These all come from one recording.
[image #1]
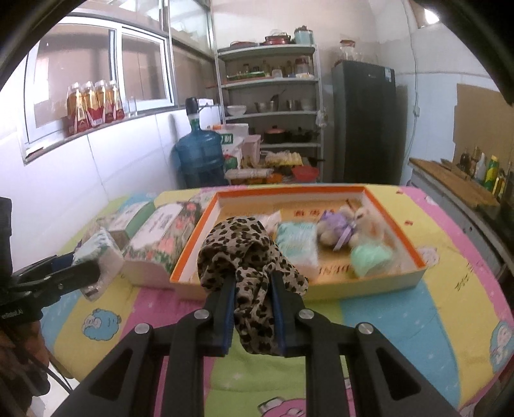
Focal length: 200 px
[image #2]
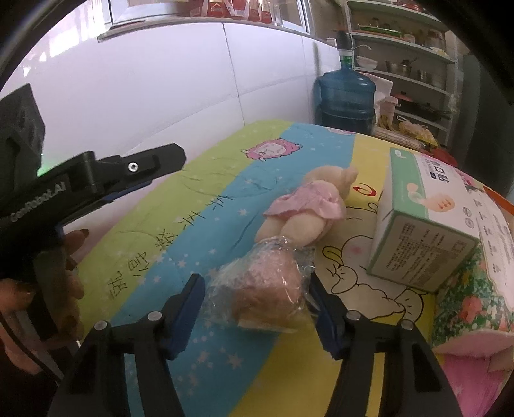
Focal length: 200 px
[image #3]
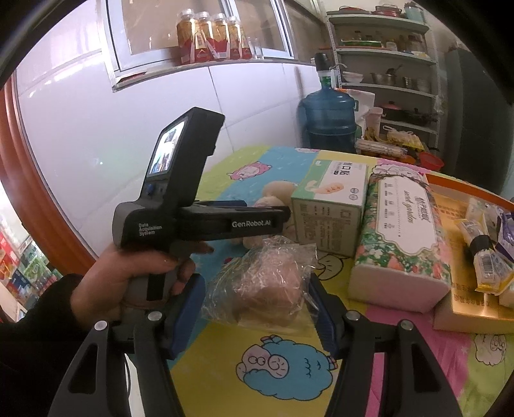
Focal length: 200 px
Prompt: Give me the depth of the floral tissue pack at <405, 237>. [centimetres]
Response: Roughly 11.6 centimetres.

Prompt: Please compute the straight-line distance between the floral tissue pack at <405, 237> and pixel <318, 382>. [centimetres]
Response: Roughly 12.7 centimetres.

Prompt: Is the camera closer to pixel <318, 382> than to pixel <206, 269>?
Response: Yes.

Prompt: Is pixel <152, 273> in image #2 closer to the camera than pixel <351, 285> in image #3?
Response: No.

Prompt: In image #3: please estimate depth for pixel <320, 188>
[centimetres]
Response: Roughly 17.4 centimetres.

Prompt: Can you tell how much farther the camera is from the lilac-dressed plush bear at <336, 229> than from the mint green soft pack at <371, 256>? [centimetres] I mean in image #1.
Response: Roughly 6.5 centimetres.

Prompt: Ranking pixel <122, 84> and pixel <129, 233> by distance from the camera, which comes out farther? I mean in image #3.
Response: Pixel <122, 84>.

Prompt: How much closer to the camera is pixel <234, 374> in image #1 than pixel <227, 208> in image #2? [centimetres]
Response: 7.0 centimetres.

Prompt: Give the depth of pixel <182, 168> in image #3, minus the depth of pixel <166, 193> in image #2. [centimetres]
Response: -13.2 centimetres.

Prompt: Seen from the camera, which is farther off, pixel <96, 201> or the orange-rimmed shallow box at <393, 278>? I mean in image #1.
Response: Pixel <96, 201>.

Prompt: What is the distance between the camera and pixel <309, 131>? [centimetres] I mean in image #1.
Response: Roughly 185.6 centimetres.

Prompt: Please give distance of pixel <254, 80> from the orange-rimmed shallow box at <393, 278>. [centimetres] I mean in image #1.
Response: Roughly 201.8 centimetres.

